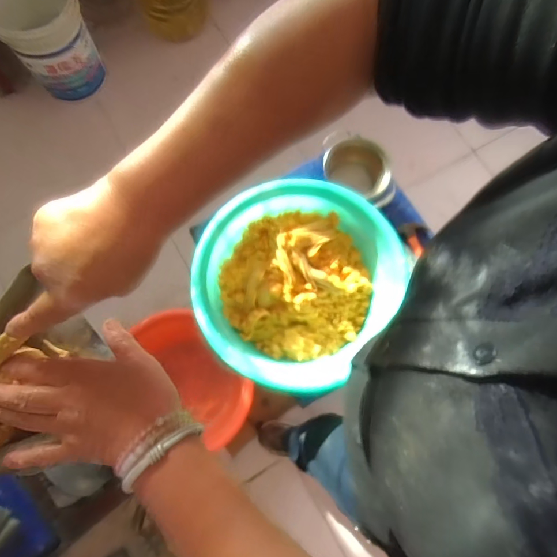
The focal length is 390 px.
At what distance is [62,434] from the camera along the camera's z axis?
30.2 centimetres

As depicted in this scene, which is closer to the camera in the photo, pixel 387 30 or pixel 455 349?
pixel 455 349

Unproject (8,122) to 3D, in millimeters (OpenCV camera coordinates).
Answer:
(-1170, -676, 1685)

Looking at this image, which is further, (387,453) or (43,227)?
(43,227)

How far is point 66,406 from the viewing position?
0.981ft

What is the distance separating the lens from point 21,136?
1703 mm

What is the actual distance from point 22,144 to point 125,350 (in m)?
1.824

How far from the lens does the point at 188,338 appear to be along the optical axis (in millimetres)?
1288

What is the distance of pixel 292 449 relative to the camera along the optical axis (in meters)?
1.207

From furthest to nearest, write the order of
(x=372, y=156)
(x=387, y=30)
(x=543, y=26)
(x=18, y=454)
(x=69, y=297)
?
(x=372, y=156)
(x=18, y=454)
(x=69, y=297)
(x=387, y=30)
(x=543, y=26)

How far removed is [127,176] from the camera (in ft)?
0.826

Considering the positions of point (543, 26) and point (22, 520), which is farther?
point (22, 520)

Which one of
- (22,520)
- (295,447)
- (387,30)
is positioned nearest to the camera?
(387,30)

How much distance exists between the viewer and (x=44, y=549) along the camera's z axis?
589 mm

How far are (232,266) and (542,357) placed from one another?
0.738 meters

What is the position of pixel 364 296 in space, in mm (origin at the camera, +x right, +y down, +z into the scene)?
(196, 41, 879)

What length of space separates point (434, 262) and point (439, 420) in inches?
3.79

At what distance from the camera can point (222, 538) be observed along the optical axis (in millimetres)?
257

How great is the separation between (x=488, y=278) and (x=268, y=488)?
1.309m

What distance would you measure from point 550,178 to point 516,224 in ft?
0.093

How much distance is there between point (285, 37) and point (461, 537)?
0.279m

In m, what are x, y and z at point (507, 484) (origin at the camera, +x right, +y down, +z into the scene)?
(0.095, 0.085, 0.158)

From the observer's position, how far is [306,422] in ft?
4.081
